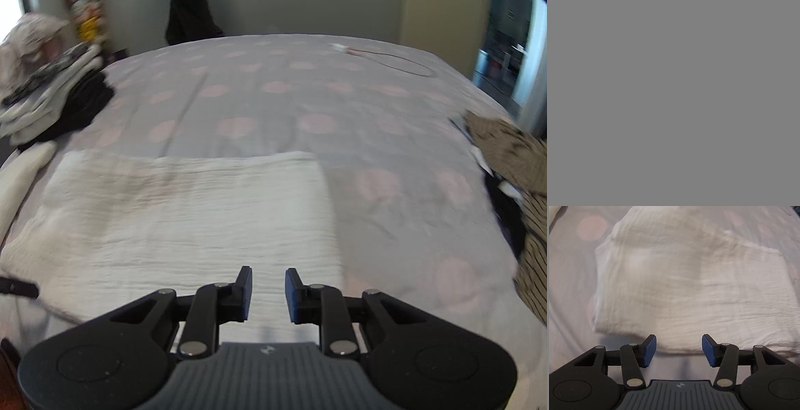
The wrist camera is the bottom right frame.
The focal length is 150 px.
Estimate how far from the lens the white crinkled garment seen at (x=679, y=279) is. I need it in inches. 9.3 inches
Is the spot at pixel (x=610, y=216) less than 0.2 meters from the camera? no
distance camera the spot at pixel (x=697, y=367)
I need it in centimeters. 22.5 centimeters
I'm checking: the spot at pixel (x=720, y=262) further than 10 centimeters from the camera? yes
